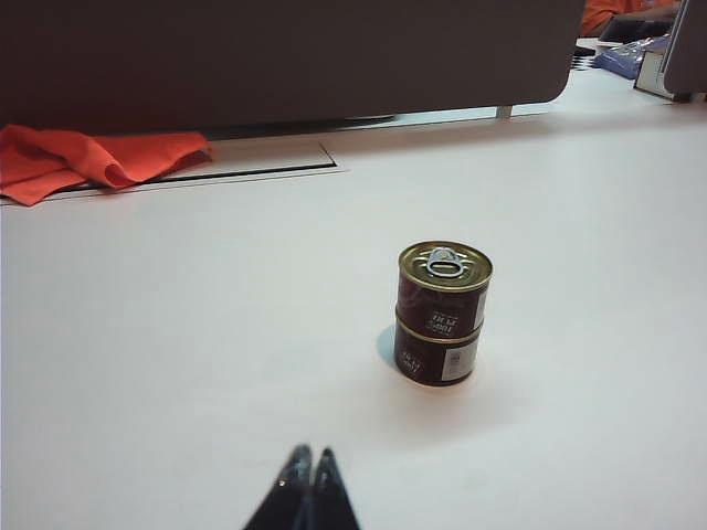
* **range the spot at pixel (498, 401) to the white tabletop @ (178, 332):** 8.5 inches.
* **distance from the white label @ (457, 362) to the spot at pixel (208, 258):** 9.4 inches.
